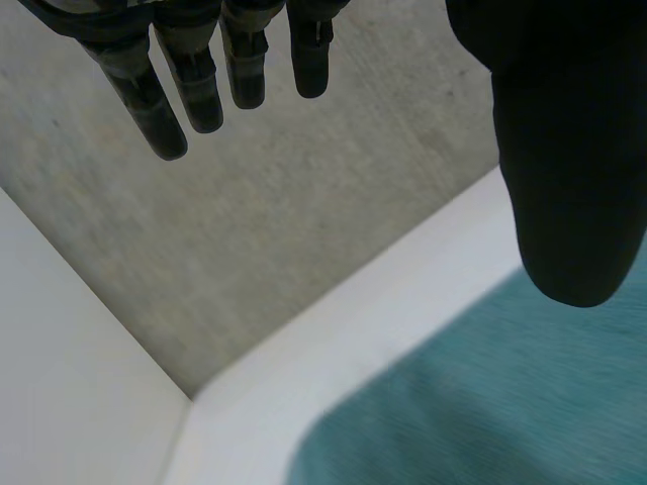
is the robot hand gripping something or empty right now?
empty, not gripping anything
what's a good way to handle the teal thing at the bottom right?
it looks soft like fabric, so try pinching it gently near an edge and don't yank it.
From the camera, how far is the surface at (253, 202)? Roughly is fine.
I'd say 65 cm.
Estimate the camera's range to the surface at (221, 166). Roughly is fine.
It's about 63 cm away.
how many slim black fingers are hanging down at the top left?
there are four slim fingers there.
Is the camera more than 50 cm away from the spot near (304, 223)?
Yes.
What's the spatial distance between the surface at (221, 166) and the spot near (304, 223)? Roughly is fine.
About 16 cm, straight-line.
